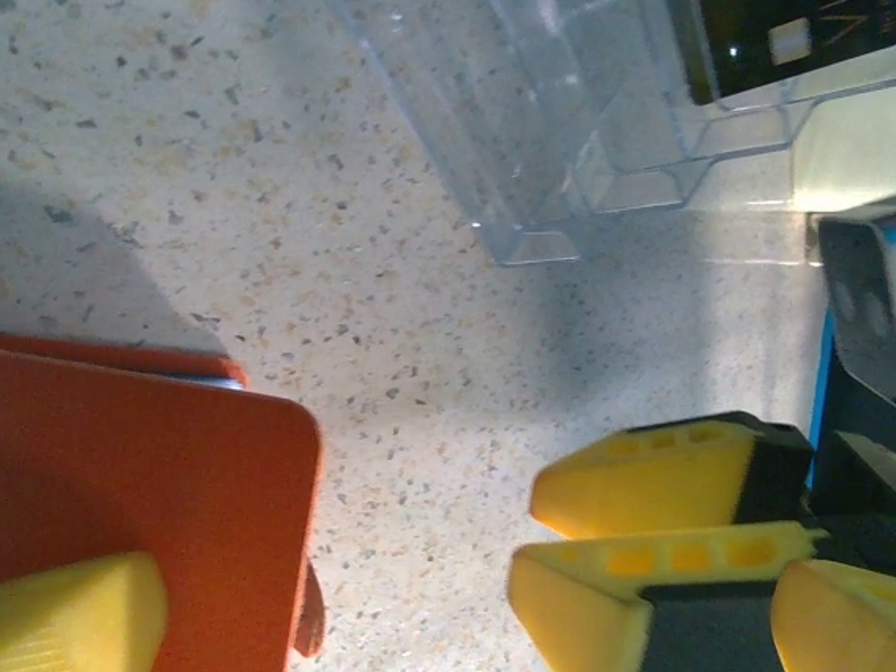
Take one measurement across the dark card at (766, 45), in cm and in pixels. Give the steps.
Actual span ≈ 5.4 cm
Edge pixels: (680, 45), (892, 45)
Span in the image = 892 - 680 = 212 px
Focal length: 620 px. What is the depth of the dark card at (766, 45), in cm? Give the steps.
Distance = focal length × actual span / span in the image = 620 × 5.4 / 212 = 15.8 cm
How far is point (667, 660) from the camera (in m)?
0.11
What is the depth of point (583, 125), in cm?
22.2
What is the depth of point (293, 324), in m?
0.15
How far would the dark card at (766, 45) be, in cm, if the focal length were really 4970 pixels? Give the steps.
Distance = focal length × actual span / span in the image = 4970 × 5.4 / 212 = 126.6 cm
